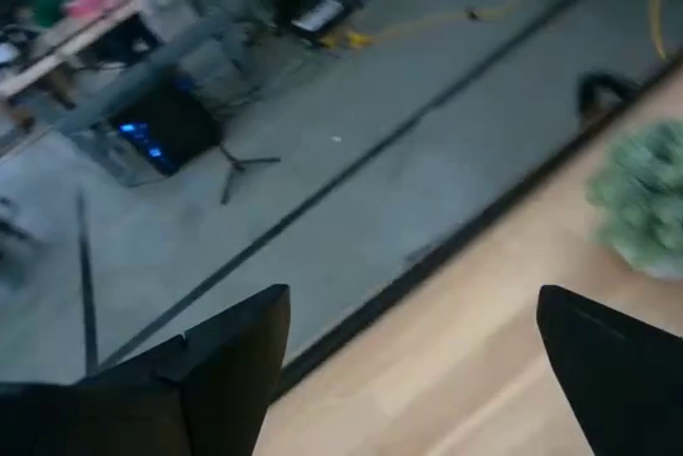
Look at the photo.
Query: how much further does the gripper need to advance to be level with the green plant
Options: 6.9 centimetres | 36.5 centimetres | 12.0 centimetres | 21.0 centimetres
Result: 21.0 centimetres
Query: What's the left-right separation from the fingertips to the green plant?
Options: right: 23.1 centimetres | left: 23.1 centimetres
Result: right: 23.1 centimetres
